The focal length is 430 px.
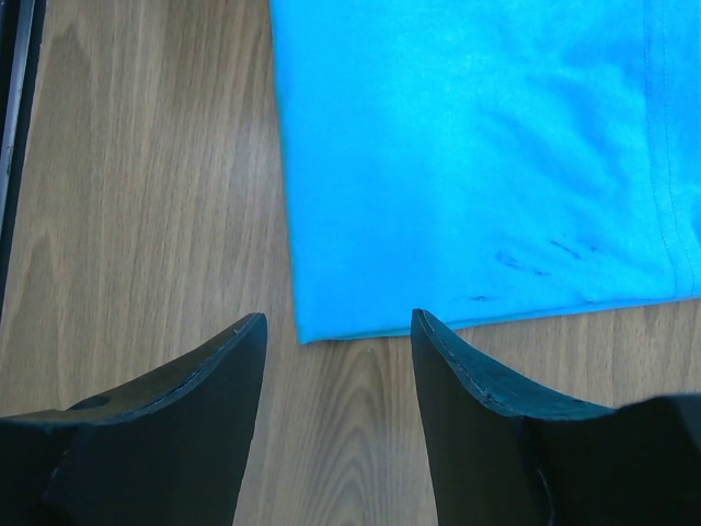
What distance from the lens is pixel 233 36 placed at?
21.5 centimetres

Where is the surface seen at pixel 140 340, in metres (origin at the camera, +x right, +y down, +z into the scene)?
(-0.106, 0.037, 0.216)

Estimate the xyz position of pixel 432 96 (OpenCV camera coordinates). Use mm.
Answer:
(38, -81, 207)

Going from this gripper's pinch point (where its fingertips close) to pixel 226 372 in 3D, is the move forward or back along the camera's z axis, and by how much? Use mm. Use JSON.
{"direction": "back", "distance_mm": 46}

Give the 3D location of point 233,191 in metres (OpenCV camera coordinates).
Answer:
(-0.059, -0.037, 0.215)

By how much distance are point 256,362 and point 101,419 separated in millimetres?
74

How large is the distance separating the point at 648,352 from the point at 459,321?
0.10m

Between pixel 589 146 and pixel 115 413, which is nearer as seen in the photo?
pixel 115 413

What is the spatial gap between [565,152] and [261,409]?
19.1 centimetres

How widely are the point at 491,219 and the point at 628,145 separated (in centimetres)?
7.1

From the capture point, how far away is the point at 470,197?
0.21m

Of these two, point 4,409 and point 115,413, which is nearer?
point 115,413

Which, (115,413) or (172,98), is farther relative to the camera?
(172,98)

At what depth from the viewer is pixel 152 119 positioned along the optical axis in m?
0.22

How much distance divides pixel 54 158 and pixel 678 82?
0.31 metres

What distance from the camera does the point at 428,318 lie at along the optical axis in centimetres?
13.7

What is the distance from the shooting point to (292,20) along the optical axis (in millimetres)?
206

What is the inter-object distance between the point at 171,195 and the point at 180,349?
0.08 metres

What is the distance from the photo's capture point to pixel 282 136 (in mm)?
211

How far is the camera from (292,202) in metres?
0.21

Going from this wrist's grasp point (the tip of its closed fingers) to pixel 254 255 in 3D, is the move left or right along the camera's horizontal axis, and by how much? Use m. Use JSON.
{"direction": "left", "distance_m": 0.043}

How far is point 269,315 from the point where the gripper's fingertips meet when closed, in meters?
0.07

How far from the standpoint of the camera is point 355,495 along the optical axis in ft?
0.70

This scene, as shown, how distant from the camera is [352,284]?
20.7cm

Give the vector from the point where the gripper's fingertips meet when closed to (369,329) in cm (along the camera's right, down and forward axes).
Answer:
(1.3, 1.1, 5.6)
